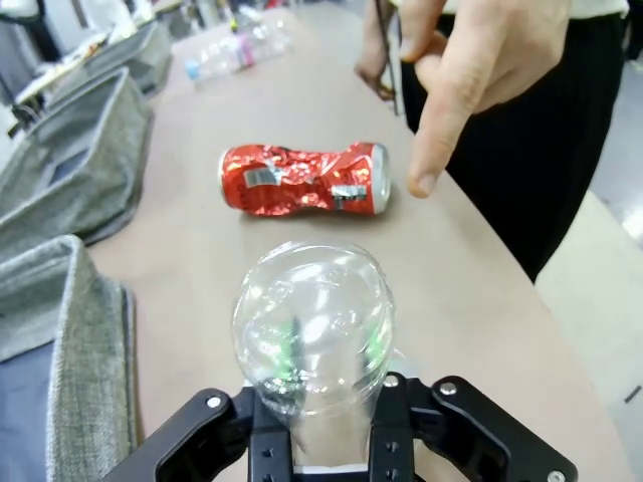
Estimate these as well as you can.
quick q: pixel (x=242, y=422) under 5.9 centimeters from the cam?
no

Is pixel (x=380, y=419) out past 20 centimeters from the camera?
no

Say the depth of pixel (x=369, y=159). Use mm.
240 millimeters or so.

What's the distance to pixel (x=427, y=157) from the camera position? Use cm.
The camera is 15.6 centimeters from pixel (x=427, y=157).

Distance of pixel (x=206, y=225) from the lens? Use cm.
Roughly 30.7 centimeters from the viewpoint.

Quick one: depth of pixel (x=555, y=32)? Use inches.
It's about 5.2 inches away.

